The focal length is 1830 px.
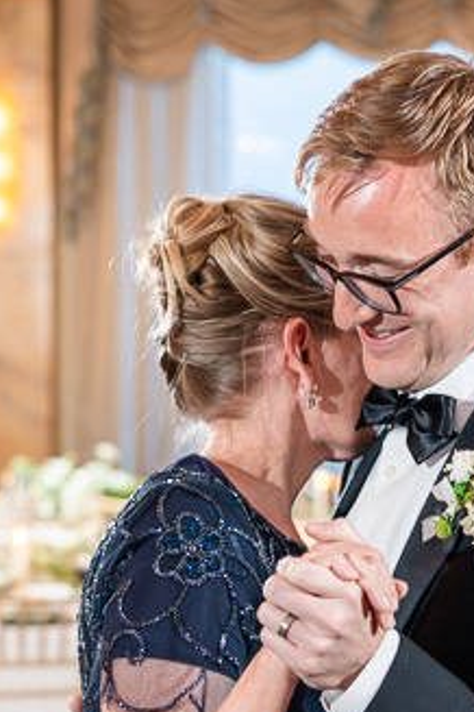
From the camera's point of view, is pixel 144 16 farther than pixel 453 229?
Yes

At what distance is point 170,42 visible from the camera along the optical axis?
32.1 feet

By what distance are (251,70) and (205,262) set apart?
28.3 ft

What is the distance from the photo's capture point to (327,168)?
5.35 feet

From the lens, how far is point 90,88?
9.81m

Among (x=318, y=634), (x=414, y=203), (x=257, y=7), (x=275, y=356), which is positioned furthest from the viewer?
(x=257, y=7)

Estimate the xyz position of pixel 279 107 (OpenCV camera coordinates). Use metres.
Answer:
(0.24, -1.38, 10.31)

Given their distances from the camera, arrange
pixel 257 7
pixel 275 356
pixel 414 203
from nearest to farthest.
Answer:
pixel 414 203, pixel 275 356, pixel 257 7

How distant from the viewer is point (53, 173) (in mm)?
9842

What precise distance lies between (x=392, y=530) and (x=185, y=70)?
8.30 m

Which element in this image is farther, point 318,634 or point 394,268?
point 394,268

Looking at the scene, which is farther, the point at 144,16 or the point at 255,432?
the point at 144,16

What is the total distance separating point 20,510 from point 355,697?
5.40m

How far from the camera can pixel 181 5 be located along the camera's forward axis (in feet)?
32.0

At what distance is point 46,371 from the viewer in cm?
976

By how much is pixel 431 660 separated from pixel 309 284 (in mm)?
543

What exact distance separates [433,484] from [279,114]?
8780mm

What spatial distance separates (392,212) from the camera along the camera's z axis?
5.20ft

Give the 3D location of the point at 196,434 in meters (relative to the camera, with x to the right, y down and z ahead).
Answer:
(-0.04, 0.08, 1.97)

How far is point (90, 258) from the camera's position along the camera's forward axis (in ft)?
32.3

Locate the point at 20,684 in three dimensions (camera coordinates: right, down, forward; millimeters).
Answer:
(-627, 952, 5316)

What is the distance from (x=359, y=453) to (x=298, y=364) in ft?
0.38

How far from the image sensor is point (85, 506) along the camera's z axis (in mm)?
6354
